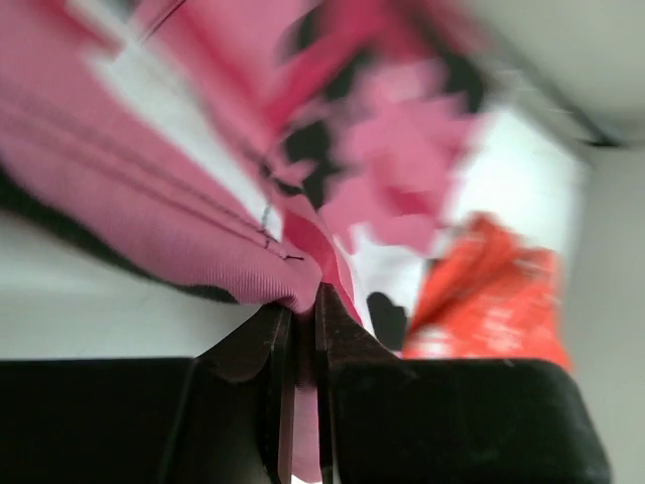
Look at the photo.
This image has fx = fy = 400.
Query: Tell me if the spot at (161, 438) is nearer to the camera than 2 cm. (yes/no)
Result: No.
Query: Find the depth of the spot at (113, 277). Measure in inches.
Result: 7.7
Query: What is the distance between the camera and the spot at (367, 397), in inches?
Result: 1.3
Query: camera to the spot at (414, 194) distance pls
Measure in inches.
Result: 13.3
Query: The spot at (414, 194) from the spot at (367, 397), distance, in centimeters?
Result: 32.0
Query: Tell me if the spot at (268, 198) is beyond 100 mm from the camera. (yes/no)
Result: Yes.
